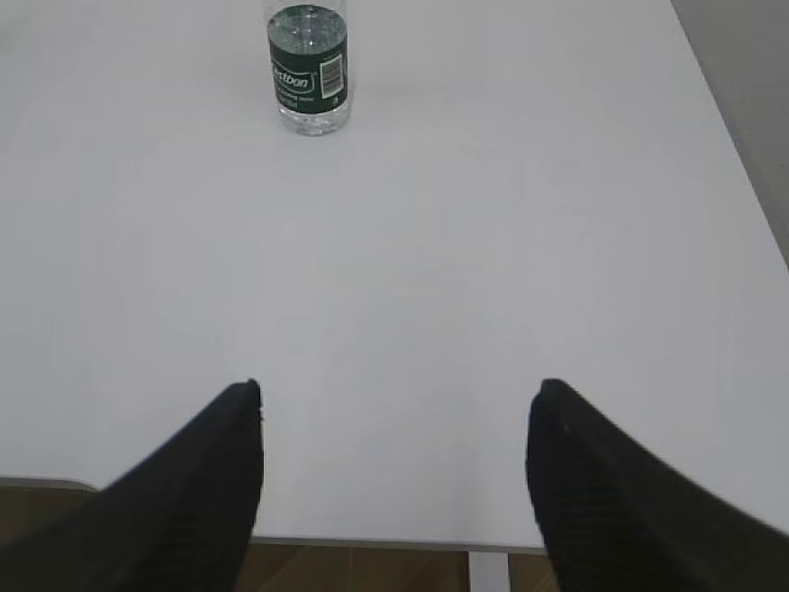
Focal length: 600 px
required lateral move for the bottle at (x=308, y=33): Left.
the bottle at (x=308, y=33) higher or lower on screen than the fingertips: Higher.
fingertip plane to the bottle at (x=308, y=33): 35.4 cm.
